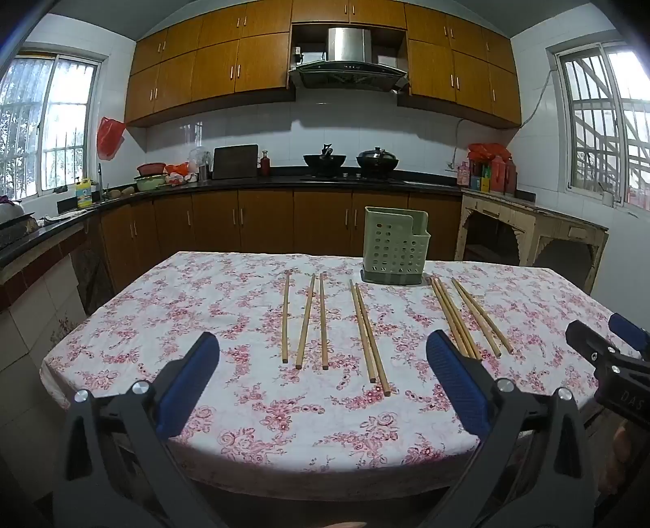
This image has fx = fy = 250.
Need depth of point (267, 114) from the camera. Use feet. No need to be exact.
=> approx. 6 ft
quick check: the green perforated utensil holder at (394, 251) or the floral tablecloth at (228, 309) closer to cam?
=> the floral tablecloth
Estimate the camera's range to point (332, 352). Use feet. No need to be exact.
=> approx. 1 ft
So which is further, point (422, 85) or point (309, 464)?
=> point (422, 85)
i need the depth for point (141, 197)
Use feet. No need to be exact.
=> approx. 5 ft
what depth is point (211, 196) at
Use feet. No need to be exact.
=> approx. 5 ft
